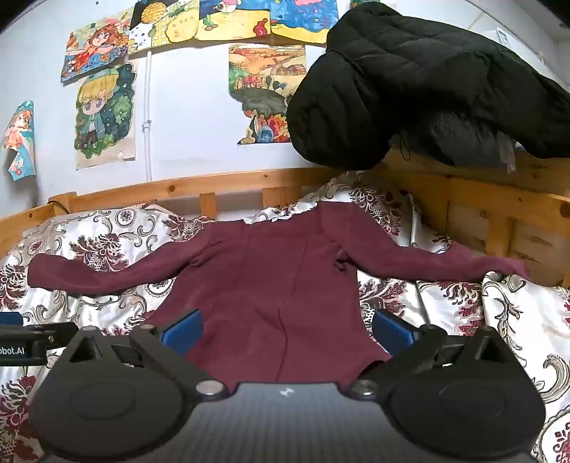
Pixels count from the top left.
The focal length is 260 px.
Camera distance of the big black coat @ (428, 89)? The big black coat @ (428, 89) sits 32.7 centimeters from the camera.
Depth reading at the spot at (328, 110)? In camera coordinates, the spot at (328, 110) has a depth of 49.8 centimeters.
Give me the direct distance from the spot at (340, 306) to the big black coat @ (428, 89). The Euclidean distance from the spot at (340, 306) to the big black coat @ (428, 89) measures 37.9 centimeters.
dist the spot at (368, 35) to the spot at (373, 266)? The distance from the spot at (368, 35) to the spot at (373, 266) is 56.1 centimeters.
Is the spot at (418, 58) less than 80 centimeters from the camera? Yes
